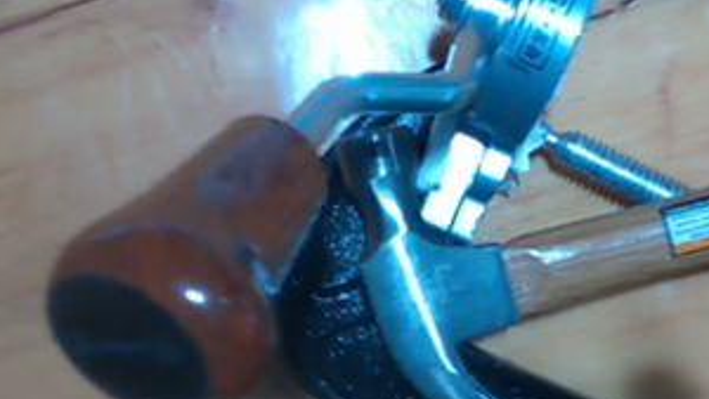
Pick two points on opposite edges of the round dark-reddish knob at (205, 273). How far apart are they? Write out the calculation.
Physical size ≈ 4.1 cm
Edge pixels: (146, 192), (271, 364)
Apparent size = √((271 - 146)² + (364 - 192)²) = 213 px
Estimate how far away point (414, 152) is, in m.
0.380
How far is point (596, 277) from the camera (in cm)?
38.1
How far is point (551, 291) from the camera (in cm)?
38.0
